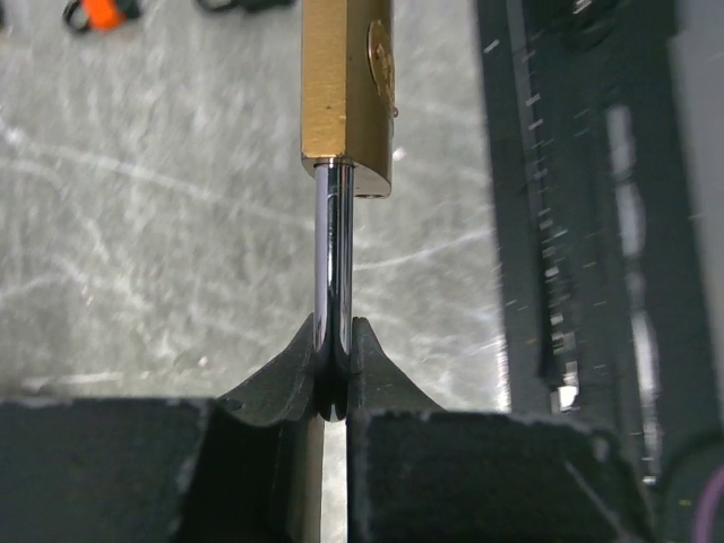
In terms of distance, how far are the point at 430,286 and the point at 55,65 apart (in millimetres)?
406

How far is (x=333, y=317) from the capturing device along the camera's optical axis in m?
0.100

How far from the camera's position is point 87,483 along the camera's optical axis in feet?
0.102

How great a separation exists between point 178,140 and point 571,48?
34.5 centimetres

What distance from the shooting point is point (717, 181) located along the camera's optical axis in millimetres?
342

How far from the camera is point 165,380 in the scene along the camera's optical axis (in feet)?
1.271

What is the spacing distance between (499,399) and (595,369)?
79 millimetres

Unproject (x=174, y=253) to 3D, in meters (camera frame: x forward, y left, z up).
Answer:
(0.392, 0.165, 0.018)

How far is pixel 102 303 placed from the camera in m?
0.397

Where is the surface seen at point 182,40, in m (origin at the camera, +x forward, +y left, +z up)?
(0.400, 0.162, 0.214)

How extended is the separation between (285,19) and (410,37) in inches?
4.42

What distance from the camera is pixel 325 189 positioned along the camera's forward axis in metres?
0.089

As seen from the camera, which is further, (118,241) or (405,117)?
(118,241)

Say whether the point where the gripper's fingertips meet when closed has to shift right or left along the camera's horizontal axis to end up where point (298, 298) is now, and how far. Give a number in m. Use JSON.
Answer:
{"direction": "left", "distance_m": 0.047}

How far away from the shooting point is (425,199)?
1.213 feet

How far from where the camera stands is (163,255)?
1.289 feet

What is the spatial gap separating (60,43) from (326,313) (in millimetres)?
476

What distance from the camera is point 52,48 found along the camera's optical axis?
415mm

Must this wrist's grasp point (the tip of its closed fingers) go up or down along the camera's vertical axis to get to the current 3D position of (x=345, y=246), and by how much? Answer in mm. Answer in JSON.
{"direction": "up", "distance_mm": 24}

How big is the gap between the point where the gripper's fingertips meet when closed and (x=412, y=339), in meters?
0.225

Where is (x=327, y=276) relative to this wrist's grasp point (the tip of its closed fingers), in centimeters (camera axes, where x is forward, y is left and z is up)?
(-5.3, 0.1, 1.7)

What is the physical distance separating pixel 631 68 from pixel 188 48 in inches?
14.96

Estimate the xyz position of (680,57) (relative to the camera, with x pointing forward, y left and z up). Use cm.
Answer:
(34.9, -25.5, 17.3)

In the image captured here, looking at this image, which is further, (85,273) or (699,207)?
(85,273)

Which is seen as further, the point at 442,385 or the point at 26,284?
the point at 26,284
